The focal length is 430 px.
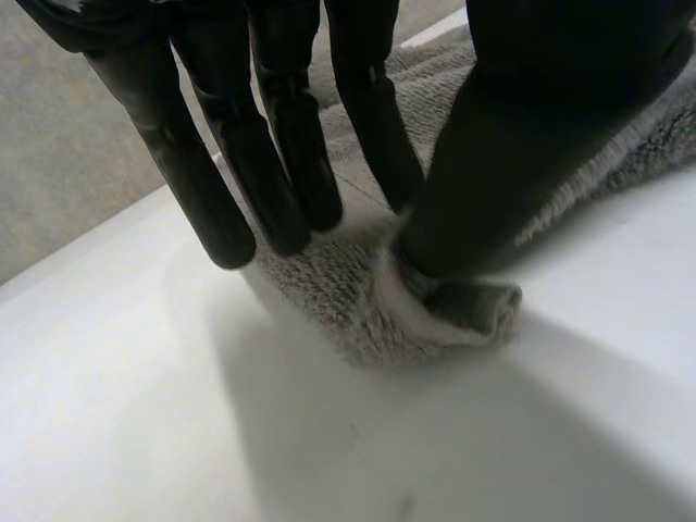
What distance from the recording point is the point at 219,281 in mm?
387

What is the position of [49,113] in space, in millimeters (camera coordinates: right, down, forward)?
(-368, -186, 520)

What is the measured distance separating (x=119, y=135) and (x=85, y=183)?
3.06 inches

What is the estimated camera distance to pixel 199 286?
392 millimetres

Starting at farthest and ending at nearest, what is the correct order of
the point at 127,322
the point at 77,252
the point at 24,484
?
the point at 77,252 → the point at 127,322 → the point at 24,484

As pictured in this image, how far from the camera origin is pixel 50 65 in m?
0.505

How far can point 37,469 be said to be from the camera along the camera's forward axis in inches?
11.32

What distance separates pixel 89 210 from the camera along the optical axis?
22.54 inches

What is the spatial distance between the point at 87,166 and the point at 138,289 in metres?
0.244

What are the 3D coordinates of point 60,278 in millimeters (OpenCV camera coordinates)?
(-337, 17, 495)

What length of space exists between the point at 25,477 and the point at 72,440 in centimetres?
3.3

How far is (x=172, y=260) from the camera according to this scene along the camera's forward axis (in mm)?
442

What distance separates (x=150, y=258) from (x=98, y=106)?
0.764 feet

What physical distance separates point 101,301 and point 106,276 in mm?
46

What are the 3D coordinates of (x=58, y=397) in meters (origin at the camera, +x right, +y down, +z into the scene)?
(-0.231, 0.106, 0.336)

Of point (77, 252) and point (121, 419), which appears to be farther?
point (77, 252)

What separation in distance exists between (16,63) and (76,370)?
1.262ft

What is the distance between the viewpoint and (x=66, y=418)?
1.034 ft

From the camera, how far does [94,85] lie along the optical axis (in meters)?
0.528

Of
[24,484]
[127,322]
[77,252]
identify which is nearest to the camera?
[24,484]

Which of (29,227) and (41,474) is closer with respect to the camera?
(41,474)

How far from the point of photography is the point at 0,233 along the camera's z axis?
1.777 ft

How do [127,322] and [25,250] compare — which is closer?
[127,322]
